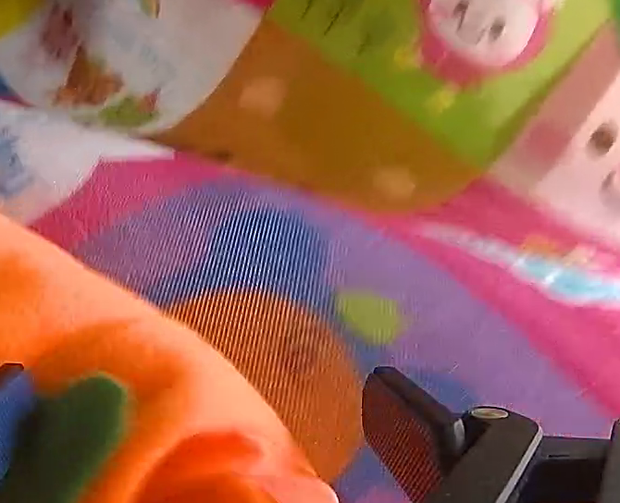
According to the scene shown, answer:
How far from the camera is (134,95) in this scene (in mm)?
503

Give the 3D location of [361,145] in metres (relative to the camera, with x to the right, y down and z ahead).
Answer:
(0.035, -0.071, 0.463)

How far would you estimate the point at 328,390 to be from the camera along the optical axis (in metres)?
0.21

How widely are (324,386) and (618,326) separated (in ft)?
0.38

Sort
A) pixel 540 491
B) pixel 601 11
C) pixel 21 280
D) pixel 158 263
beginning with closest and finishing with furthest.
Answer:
pixel 540 491 → pixel 21 280 → pixel 158 263 → pixel 601 11

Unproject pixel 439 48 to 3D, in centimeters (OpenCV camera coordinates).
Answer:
(8.9, -13.3, 44.3)

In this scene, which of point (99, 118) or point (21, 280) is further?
point (99, 118)

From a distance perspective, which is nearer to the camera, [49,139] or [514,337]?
[514,337]

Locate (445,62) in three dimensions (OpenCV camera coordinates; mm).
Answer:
(94, -125, 447)

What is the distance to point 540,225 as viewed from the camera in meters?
0.41

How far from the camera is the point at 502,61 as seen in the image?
0.44 meters

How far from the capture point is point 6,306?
15.7 cm

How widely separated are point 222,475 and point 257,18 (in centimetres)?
39.9

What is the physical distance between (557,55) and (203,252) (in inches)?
12.02

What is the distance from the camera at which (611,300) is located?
253 millimetres

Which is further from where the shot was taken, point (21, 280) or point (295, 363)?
point (295, 363)

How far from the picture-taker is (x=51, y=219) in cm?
25.6

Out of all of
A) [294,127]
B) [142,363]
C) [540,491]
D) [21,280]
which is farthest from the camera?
[294,127]

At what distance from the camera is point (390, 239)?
259 millimetres

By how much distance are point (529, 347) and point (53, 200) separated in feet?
0.62

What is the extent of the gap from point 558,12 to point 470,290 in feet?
0.85

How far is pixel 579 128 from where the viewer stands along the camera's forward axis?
17.31 inches

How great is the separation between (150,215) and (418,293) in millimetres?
104
